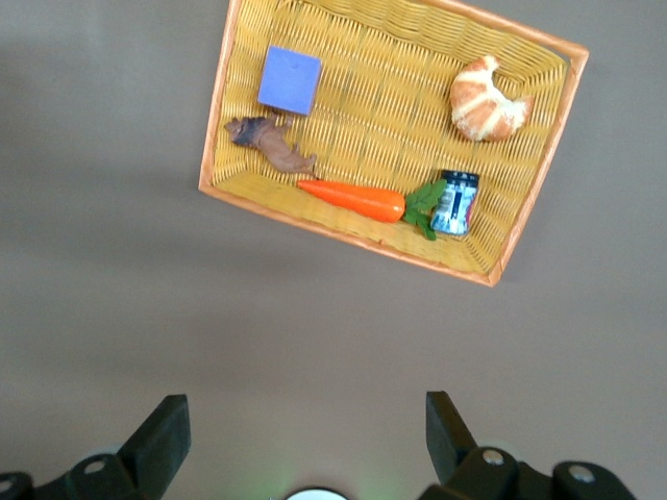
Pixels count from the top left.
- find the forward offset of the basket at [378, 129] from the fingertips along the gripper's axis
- 38 centimeters
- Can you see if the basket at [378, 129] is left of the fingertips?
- nope
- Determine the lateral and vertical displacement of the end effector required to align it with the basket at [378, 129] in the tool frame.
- right by 7 centimeters; up by 17 centimeters
